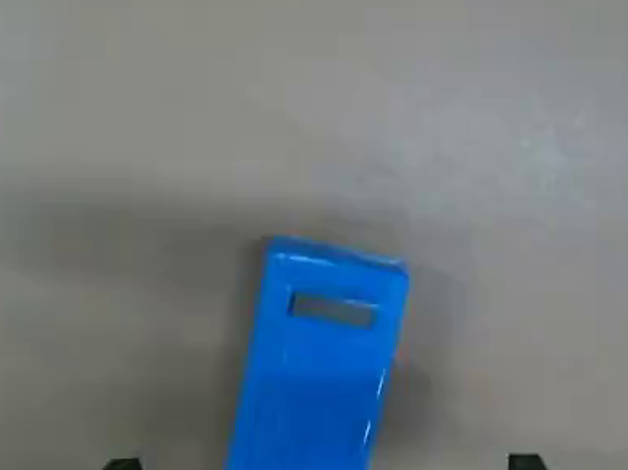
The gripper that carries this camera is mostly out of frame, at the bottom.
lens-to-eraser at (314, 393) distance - 22.4 centimeters.
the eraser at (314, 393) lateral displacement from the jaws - 1.0 centimeters to the left.
